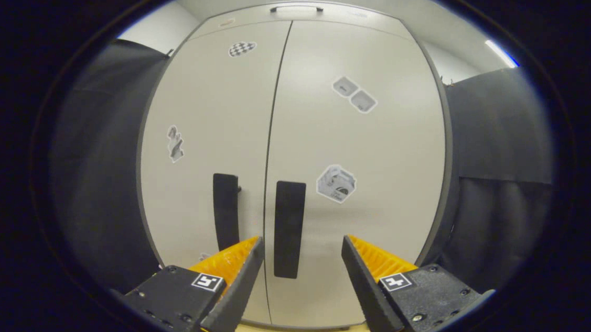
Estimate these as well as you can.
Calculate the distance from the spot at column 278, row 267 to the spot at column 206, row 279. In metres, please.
0.139
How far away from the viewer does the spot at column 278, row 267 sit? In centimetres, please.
17.2
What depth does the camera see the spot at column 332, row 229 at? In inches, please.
7.6
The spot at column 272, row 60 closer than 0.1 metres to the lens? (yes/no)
No.
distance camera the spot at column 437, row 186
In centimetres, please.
17.8
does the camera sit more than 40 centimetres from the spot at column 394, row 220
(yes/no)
No.
